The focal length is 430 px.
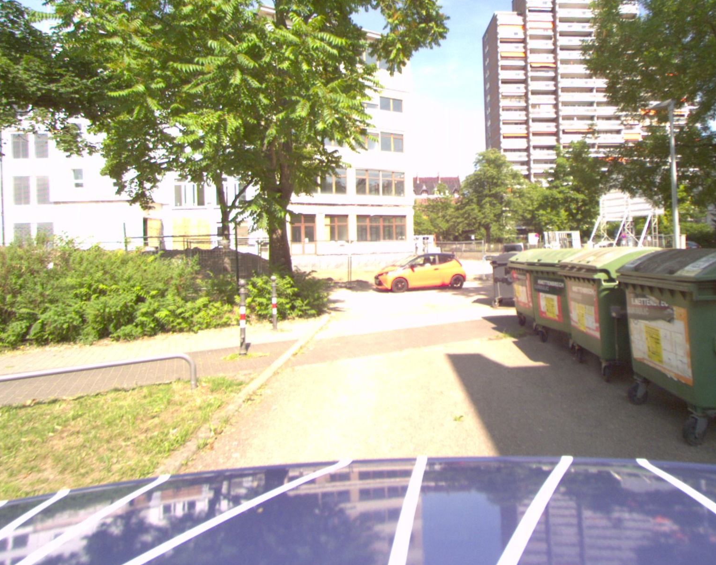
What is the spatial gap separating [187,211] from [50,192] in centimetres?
990

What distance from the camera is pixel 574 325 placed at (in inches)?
197

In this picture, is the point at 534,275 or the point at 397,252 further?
the point at 397,252

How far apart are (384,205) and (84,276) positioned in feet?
106

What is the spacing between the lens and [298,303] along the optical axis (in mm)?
9872

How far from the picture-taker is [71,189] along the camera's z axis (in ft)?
128

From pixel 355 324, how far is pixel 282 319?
1.59 meters

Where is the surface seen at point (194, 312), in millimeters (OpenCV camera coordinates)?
(-3030, 532, 8980)

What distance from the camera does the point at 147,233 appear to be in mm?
44268

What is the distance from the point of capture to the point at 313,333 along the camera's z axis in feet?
29.0

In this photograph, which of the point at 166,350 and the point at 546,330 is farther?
the point at 166,350

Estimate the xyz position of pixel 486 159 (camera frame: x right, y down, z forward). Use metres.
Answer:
(15.29, -14.32, 47.22)

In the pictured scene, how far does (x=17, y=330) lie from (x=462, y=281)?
499 inches

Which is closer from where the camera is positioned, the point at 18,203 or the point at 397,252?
the point at 397,252

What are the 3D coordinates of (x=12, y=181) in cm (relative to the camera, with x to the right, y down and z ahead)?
(-3040, -935, 4335)

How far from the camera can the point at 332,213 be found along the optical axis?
37.4m

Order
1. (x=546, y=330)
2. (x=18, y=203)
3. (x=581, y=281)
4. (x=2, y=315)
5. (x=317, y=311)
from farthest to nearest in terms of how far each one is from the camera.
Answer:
(x=18, y=203)
(x=317, y=311)
(x=2, y=315)
(x=546, y=330)
(x=581, y=281)

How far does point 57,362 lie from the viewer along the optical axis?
304 inches

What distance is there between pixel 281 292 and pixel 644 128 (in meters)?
13.5

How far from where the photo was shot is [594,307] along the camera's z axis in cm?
430

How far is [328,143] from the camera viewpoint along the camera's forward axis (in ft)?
21.9

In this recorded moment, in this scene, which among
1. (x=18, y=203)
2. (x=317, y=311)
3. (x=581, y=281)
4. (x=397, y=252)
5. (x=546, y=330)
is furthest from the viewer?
(x=18, y=203)

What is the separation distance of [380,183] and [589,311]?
36.0m
